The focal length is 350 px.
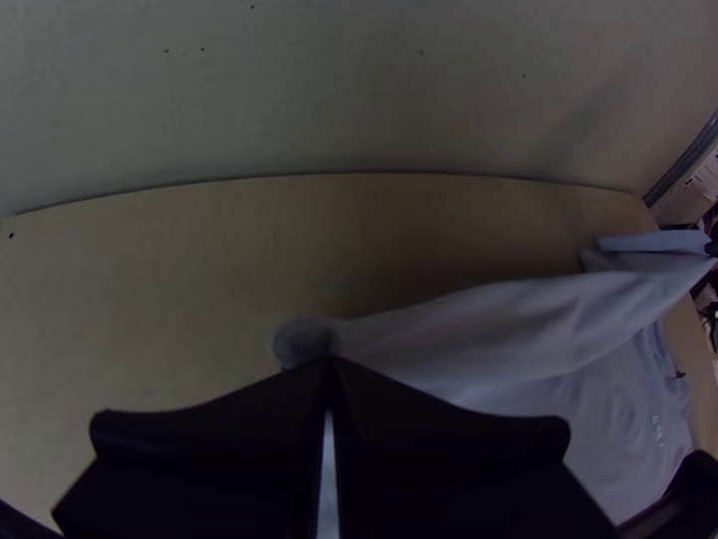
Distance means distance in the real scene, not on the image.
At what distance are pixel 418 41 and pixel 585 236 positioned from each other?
40.1cm

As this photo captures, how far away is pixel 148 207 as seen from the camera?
280 mm

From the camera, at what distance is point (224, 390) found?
22.8 cm

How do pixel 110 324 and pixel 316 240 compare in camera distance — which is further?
pixel 316 240

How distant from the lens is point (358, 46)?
253 mm

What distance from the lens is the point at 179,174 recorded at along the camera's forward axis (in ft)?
1.017

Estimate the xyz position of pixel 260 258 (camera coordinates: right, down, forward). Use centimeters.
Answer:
(-8.4, -1.0, 29.0)

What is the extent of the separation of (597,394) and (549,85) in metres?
0.369

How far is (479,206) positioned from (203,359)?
35.5 centimetres

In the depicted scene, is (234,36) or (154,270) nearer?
(234,36)

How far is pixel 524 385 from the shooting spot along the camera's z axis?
0.286 m

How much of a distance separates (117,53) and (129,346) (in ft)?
0.772

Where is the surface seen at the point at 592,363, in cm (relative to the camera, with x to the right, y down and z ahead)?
(27.4, 10.7, 32.2)

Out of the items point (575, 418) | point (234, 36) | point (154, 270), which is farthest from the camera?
point (575, 418)

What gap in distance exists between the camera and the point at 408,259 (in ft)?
1.095

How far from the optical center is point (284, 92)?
0.275 meters

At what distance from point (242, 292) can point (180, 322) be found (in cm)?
5.7

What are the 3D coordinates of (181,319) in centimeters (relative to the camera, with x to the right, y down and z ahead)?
(-13.9, 4.0, 24.5)

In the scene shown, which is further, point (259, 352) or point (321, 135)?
point (321, 135)

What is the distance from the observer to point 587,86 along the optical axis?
1.118 ft

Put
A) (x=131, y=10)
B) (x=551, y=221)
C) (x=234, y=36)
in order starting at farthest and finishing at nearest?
(x=551, y=221) → (x=234, y=36) → (x=131, y=10)

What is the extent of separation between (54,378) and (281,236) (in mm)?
242

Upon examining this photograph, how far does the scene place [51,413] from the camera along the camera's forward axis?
0.170 m
